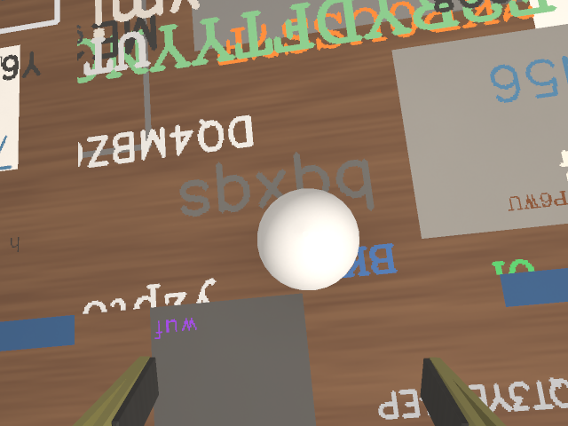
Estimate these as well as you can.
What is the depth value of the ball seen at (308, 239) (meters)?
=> approximately 0.137 meters
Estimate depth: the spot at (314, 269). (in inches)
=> approximately 5.5 inches
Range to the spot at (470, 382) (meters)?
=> approximately 0.163 meters
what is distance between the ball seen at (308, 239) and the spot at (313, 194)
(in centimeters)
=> approximately 2.0 centimeters
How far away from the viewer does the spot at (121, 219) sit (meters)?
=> approximately 0.191 meters
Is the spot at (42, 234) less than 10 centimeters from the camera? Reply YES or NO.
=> NO
